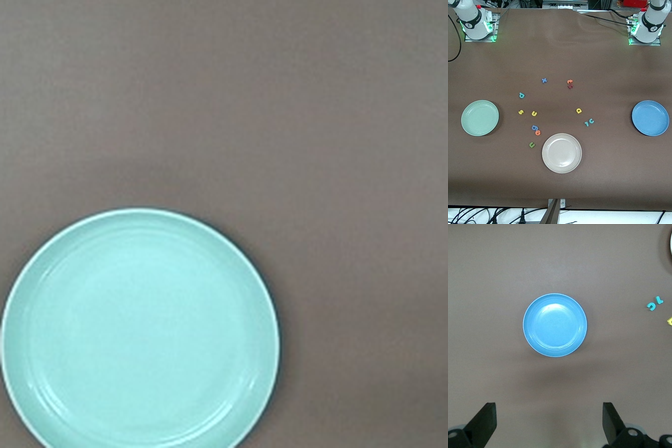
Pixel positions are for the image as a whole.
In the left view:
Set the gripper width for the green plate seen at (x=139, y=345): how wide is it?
20.1 cm
